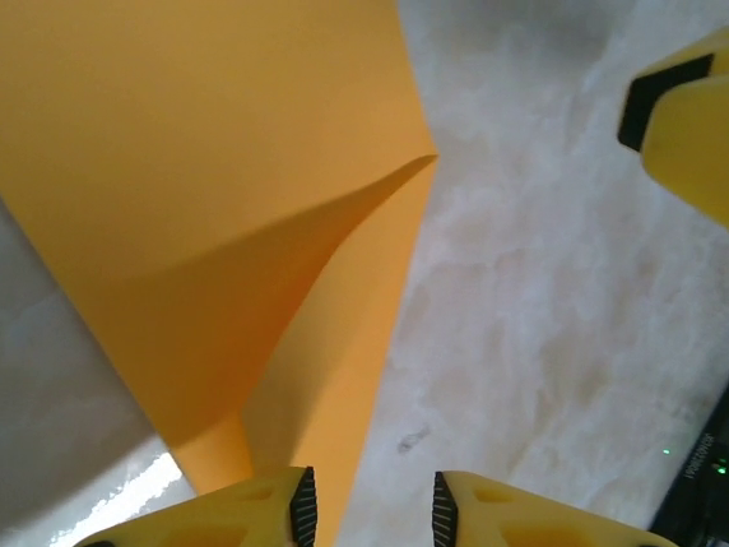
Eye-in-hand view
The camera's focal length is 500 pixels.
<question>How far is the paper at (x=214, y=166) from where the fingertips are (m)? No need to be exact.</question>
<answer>0.07 m</answer>
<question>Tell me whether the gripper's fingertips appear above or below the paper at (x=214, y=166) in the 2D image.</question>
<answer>below</answer>
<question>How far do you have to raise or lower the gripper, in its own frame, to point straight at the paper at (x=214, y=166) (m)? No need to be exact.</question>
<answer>up 0.05 m</answer>
